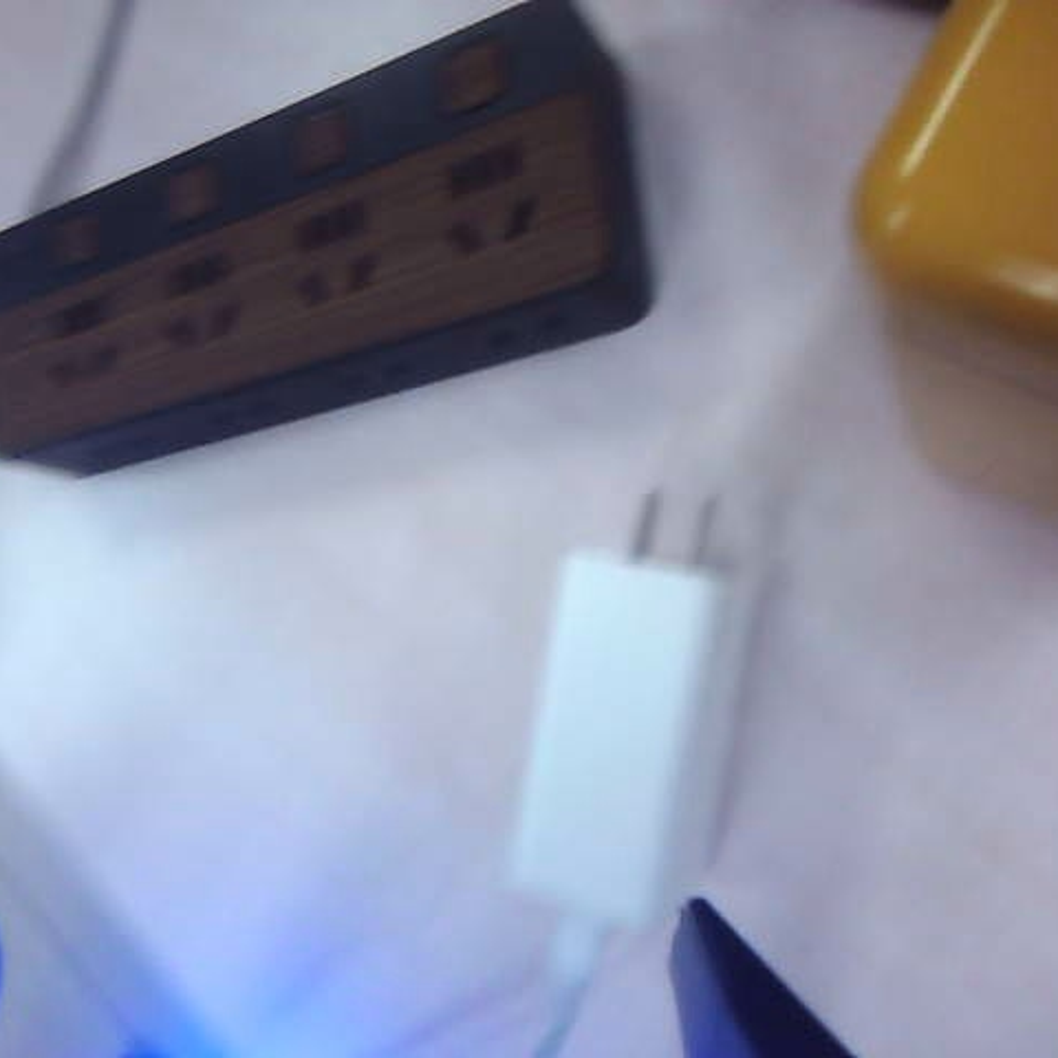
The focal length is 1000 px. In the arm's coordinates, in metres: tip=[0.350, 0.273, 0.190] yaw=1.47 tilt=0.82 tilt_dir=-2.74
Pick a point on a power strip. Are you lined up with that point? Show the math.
Power strip: at (428, 221)
Where the gripper would land if it went straight down: (646, 800)
Offset right in the picture ≈ -0.051 m
Offset up in the picture ≈ 0.128 m
Picture right, in the arm's axes = (cos(yaw), sin(yaw)) = (cos(1.47), sin(1.47)) = (0.101, 0.995)
Picture up, in the arm's axes = (-sin(yaw), cos(yaw)) = (-0.995, 0.101)
Move = offset right × picture right + offset up × picture up = -0.051 × (0.101, 0.995) + 0.128 × (-0.995, 0.101) = (-0.133, -0.038) m
Target = tip + move = (0.350, 0.273) + (-0.133, -0.038) = (0.217, 0.235) m
Length of the move = √((-0.133)² + (-0.038)²) = 0.138 m
Lined up (within 0.02 m)? 0.138 ≥ 0.02, so no
